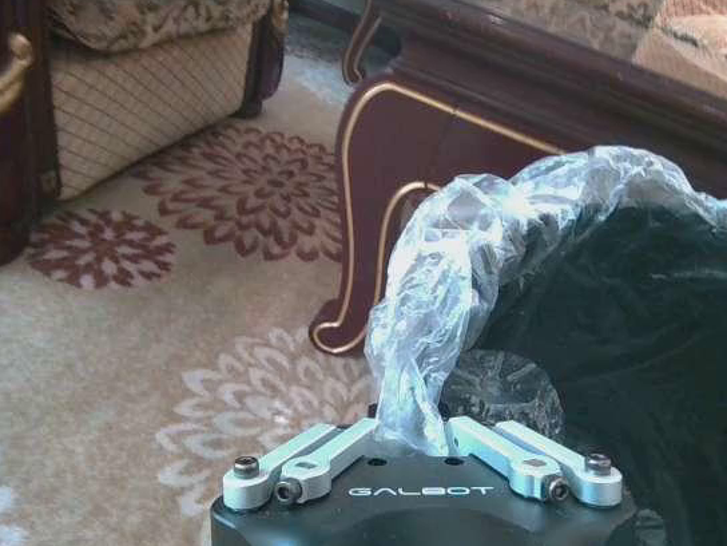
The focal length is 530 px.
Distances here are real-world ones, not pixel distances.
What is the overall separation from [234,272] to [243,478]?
80.3 centimetres

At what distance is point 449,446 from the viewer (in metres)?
0.162

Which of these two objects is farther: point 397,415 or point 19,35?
point 19,35

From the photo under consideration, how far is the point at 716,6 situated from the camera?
1.813 m

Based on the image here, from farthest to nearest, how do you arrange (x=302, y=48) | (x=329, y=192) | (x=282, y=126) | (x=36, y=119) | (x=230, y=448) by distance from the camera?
(x=302, y=48) → (x=282, y=126) → (x=329, y=192) → (x=36, y=119) → (x=230, y=448)

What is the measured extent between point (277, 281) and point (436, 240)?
0.742m

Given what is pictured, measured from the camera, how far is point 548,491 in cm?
12.4

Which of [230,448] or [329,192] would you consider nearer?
[230,448]

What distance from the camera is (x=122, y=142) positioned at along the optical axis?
3.080 ft

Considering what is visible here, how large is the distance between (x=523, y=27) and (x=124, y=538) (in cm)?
63.5

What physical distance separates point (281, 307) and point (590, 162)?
684 mm

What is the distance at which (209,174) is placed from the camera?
1146 mm

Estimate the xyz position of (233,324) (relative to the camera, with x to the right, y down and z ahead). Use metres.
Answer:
(-0.198, 0.079, 0.806)

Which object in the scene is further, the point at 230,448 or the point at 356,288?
the point at 356,288

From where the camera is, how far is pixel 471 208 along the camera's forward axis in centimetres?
21.0

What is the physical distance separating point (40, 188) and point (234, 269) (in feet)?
1.006

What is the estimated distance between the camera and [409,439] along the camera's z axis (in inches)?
6.54

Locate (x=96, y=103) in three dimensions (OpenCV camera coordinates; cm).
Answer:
(-41.5, -26.3, 83.3)

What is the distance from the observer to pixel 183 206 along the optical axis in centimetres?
102.1

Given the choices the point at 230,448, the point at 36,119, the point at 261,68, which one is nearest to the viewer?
the point at 230,448

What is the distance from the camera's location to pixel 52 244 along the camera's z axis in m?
0.838

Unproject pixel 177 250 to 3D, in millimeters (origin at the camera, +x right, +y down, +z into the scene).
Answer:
(-320, -37, 912)

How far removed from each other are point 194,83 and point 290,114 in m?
0.482
